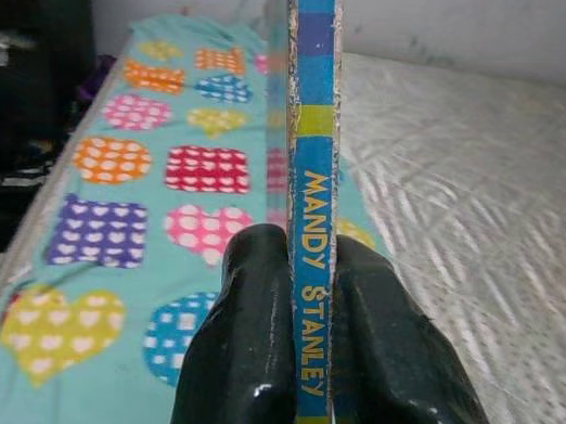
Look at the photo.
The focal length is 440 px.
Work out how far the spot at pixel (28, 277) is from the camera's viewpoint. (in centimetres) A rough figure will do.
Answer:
49 centimetres
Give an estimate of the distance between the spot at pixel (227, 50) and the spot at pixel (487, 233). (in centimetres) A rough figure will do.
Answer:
77 centimetres
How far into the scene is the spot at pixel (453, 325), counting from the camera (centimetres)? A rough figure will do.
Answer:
56 centimetres
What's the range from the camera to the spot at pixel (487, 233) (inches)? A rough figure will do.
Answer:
29 inches
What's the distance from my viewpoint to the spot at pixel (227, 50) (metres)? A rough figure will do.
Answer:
1.14 metres
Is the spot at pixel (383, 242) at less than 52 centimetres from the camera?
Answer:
Nope
